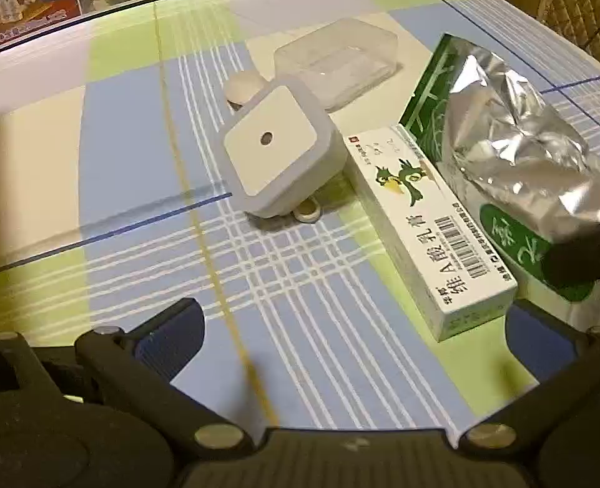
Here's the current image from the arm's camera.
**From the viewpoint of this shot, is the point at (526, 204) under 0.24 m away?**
yes

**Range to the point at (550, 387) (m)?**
roughly 0.070 m

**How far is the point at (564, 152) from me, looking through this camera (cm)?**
roughly 16.7 cm

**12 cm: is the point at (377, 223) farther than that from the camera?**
yes

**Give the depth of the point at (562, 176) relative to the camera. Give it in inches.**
roughly 6.6 in

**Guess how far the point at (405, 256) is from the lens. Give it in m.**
roughly 0.209 m

